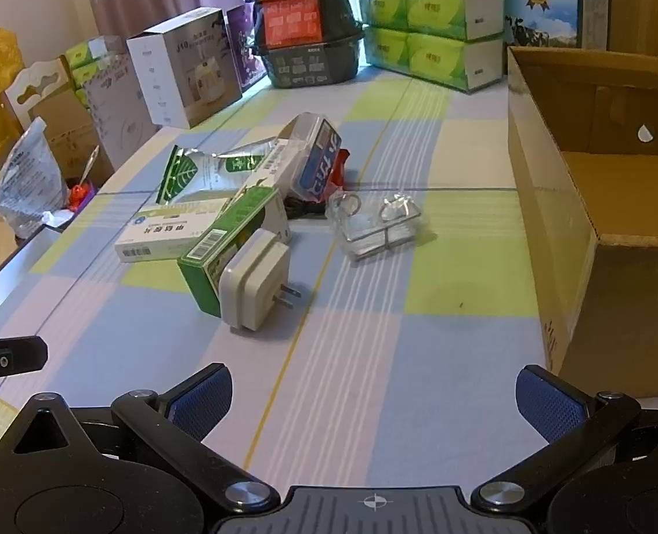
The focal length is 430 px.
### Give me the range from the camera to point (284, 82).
approximately 740 millimetres

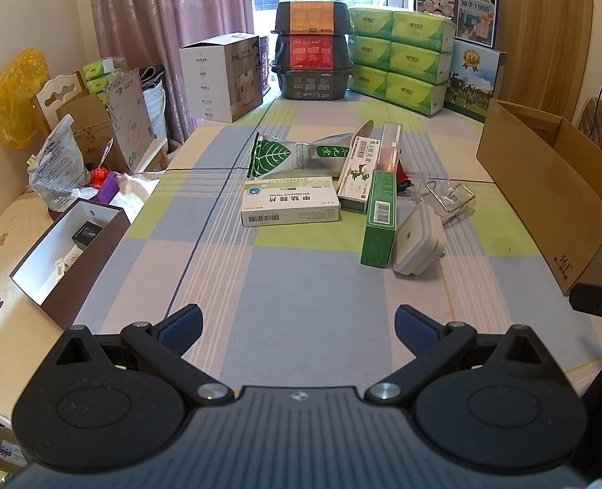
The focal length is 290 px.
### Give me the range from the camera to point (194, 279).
approximately 306 millimetres

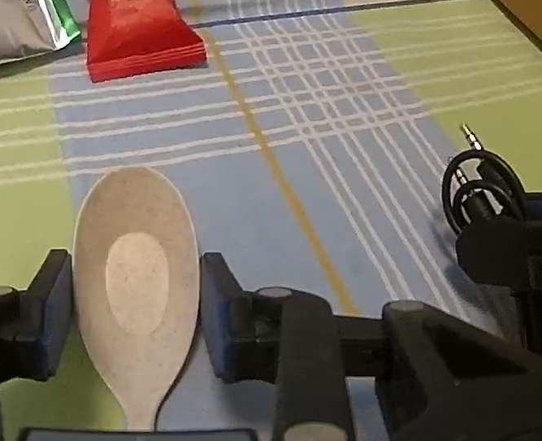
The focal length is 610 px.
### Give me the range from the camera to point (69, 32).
approximately 224 millimetres

